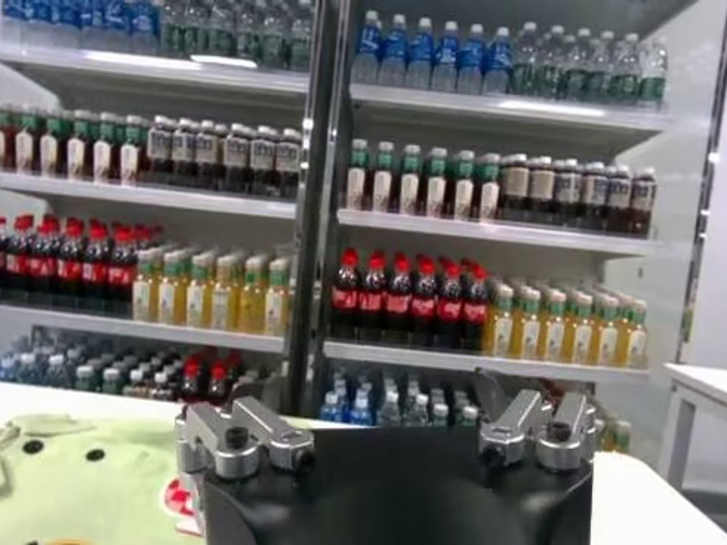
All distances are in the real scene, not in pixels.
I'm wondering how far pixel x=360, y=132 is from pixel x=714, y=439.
1.89 m.
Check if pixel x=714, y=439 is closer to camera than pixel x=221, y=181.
No.
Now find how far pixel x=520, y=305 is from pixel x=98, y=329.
1.14 m.
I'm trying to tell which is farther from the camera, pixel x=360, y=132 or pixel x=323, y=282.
Pixel x=360, y=132.
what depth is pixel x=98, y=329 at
1.30 m.
